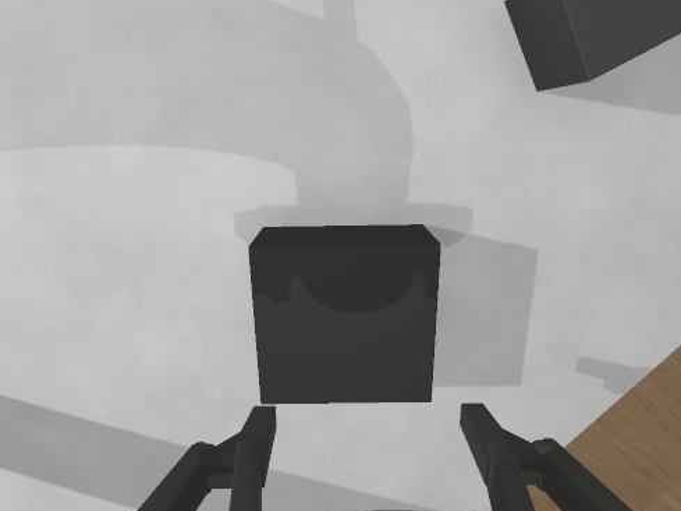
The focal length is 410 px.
left/right shift for the block at pixel 606,2:
Right 4.1 in
lateral and vertical TCP move to the box at pixel 344,312:
Left 0.3 in; up 0.3 in
end effector lateral offset to the spot at pixel 29,100:
Left 7.4 in
Tool tip up/down in camera frame to the block at pixel 606,2:
Up
planar fingertip move to the spot at pixel 408,481:
Right 1.7 in; down 6.1 in
the spot at pixel 241,249 L/R of the gripper:
Left
